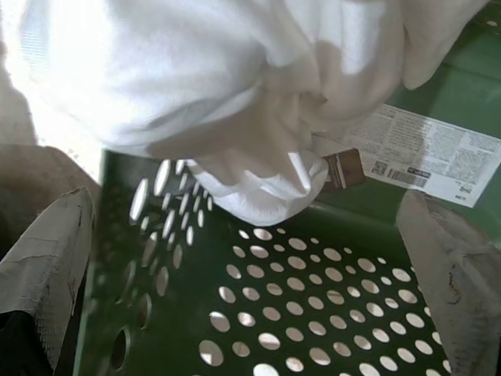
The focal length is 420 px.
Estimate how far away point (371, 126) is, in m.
0.379
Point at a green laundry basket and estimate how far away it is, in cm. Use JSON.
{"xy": [314, 347], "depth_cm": 29.7}
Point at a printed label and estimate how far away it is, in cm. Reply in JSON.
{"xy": [429, 155], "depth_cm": 38.3}
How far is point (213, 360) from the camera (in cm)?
26.6
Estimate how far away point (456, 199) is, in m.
0.396
